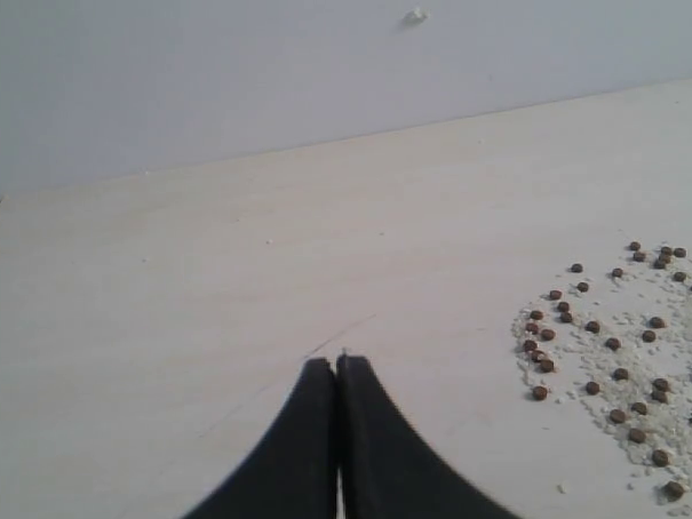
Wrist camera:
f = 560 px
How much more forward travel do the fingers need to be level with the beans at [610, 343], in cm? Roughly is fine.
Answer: 21
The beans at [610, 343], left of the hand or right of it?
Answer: right
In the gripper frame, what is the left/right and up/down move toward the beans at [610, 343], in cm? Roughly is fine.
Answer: right 18; down 11
